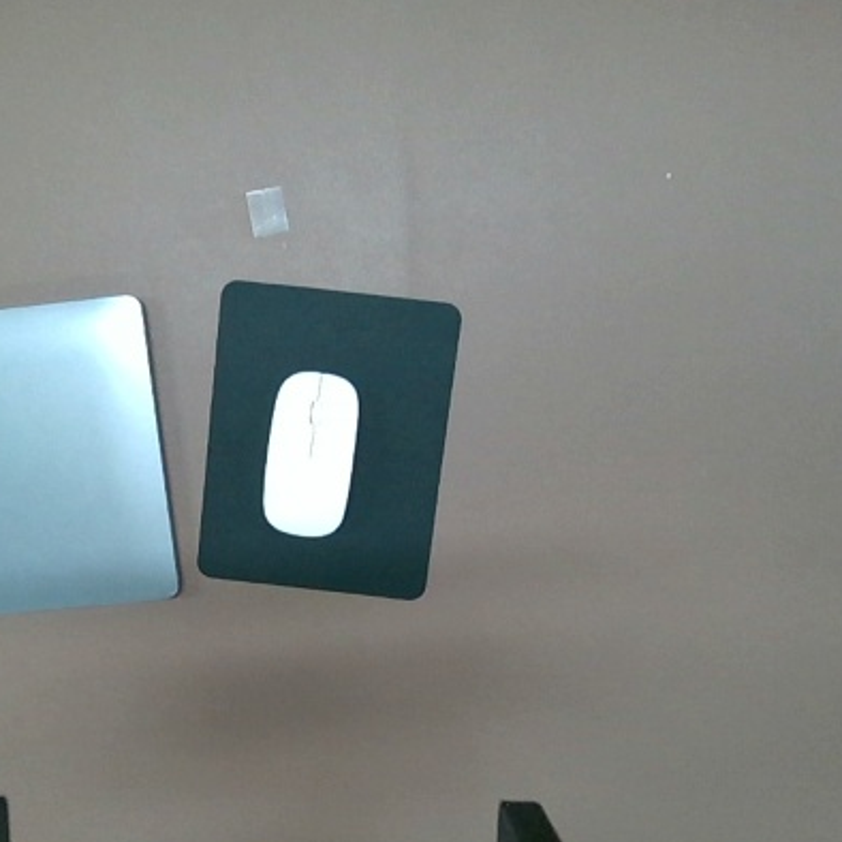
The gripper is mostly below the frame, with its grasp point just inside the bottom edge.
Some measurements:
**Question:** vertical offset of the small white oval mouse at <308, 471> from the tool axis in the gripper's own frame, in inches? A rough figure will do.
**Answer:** up 2in

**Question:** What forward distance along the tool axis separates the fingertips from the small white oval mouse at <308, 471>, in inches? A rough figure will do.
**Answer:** approx. 16in

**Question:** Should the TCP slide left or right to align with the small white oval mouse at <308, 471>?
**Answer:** right

